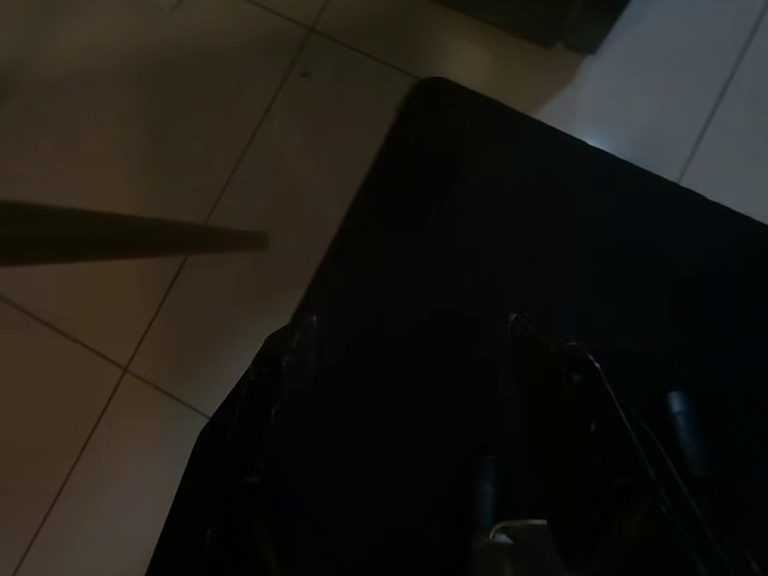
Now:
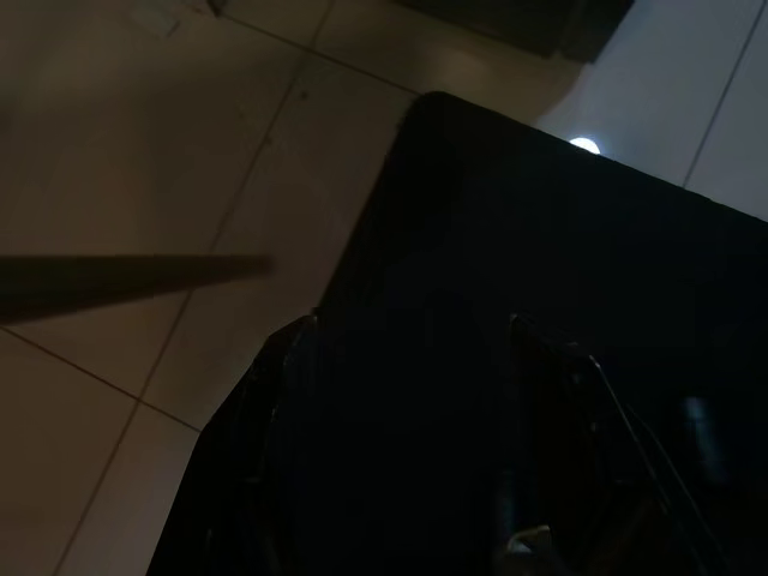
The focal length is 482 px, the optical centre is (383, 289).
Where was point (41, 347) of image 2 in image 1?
[29, 314]
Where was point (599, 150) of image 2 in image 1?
[596, 143]
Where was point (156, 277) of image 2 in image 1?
[146, 239]
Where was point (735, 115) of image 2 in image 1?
[731, 115]
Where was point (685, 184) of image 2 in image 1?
[680, 180]
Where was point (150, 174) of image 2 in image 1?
[148, 146]
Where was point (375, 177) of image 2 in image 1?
[372, 158]
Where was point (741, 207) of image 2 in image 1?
[733, 205]
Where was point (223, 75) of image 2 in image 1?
[226, 50]
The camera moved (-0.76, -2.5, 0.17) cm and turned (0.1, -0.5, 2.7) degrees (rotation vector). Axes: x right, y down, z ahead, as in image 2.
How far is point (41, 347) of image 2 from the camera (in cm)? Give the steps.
Match in image 1: (29, 314)
Lens distortion: small
With the camera's turn undone = (29, 314) rotated by (-0.1, 0.5, -2.7) degrees = (37, 331)
Shift in y = 331 - 347 = -16 px
Pixels from centre = 331 - 289 = 42 px
Depth = (focal length * move down - pixels from centre * move ahead) / shift = (482 * (-2.5) - 42 * 0.17) / (-16) = (-1205 - 7.14) / (-16) = -1212.14 / (-16) = 75.8 cm
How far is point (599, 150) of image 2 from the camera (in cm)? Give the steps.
Match in image 1: (596, 143)
Lens distortion: small
With the camera's turn undone = (596, 143) rotated by (-0.1, 0.5, -2.7) degrees = (594, 133)
Shift in y = 133 - 150 = -17 px
Pixels from centre = 133 - 289 = -156 px
Depth = (focal length * move down - pixels from centre * move ahead) / shift = (482 * (-2.5) - (-156) * 0.17) / (-17) = (-1205 - (-26.52)) / (-17) = -1178.48 / (-17) = 69.3 cm
